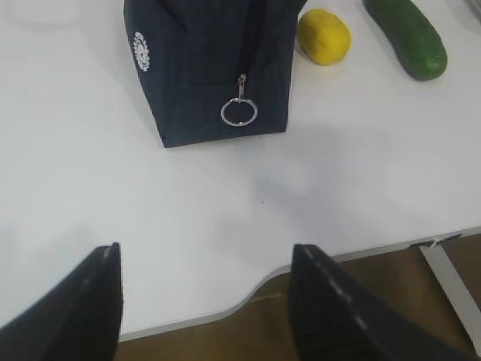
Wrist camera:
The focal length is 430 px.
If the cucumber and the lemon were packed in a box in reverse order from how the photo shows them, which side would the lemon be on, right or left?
right
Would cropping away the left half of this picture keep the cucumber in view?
yes
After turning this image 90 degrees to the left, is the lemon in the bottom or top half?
top
